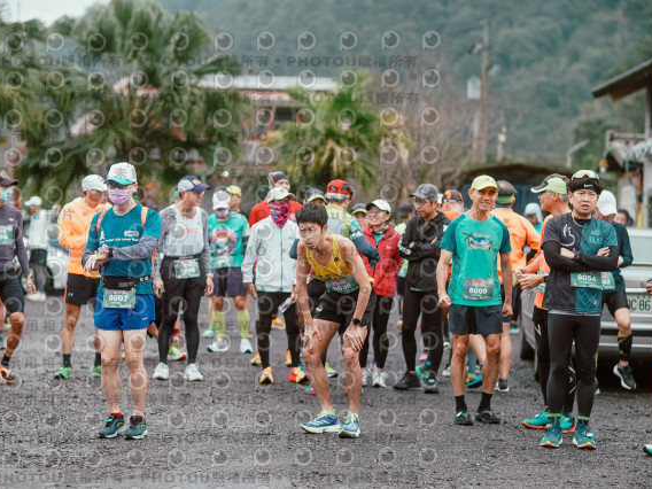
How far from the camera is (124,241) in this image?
286 inches

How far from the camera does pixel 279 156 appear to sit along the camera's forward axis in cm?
3217

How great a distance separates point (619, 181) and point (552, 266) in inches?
1205

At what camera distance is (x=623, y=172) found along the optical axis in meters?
34.4

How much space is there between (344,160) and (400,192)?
281 inches

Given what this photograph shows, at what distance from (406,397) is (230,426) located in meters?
2.38

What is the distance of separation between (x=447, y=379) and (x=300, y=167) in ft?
66.5

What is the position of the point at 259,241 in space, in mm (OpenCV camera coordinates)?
(-732, -32, 10539)

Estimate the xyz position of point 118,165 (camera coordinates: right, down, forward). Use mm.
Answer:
(-1610, -611, 7372)

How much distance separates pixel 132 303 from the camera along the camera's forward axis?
23.7 ft

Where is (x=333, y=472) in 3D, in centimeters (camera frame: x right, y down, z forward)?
(5, 149, 624)

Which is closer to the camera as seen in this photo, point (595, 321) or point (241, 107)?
point (595, 321)

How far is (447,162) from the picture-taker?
136 feet

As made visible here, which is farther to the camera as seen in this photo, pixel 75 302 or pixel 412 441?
pixel 75 302

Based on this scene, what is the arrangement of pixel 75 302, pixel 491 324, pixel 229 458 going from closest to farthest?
pixel 229 458
pixel 491 324
pixel 75 302

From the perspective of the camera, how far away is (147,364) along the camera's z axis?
449 inches

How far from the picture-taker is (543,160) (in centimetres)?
7183

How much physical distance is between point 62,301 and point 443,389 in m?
13.4

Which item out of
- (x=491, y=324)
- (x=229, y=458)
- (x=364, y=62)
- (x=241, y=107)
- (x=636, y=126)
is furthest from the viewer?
(x=636, y=126)

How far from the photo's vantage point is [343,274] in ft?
25.1

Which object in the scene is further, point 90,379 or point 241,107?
point 241,107

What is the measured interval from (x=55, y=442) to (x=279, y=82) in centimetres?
5383

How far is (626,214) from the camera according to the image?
17458 millimetres
